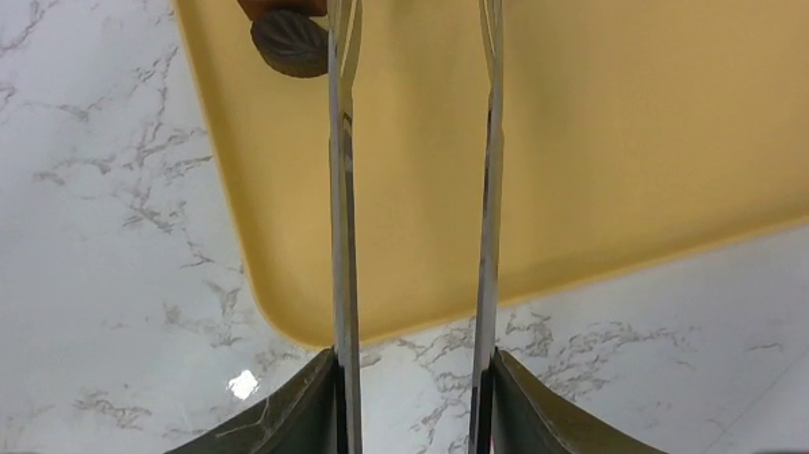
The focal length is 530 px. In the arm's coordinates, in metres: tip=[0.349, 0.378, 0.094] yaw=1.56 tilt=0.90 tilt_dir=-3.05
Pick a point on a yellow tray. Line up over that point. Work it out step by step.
Yellow tray: pixel (681, 99)
Spot straight below the gripper: (439, 344)
Error right in the picture ≈ 0.098 m
Error up in the picture ≈ 0.098 m
Picture right, in the arm's axes = (cos(yaw), sin(yaw)) = (cos(1.56), sin(1.56)) = (0.011, 1.000)
Picture up, in the arm's axes = (-sin(yaw), cos(yaw)) = (-1.000, 0.011)
Move = error right × picture right + error up × picture up = 0.098 × (0.011, 1.000) + 0.098 × (-1.000, 0.011) = (-0.097, 0.099) m
New position = tip + move = (0.349, 0.378) + (-0.097, 0.099) = (0.252, 0.477) m
Length of the move = √((-0.097)² + 0.099²) = 0.139 m
Lined up to begin with (within 0.02 m)? 0.139 ≥ 0.02, so no
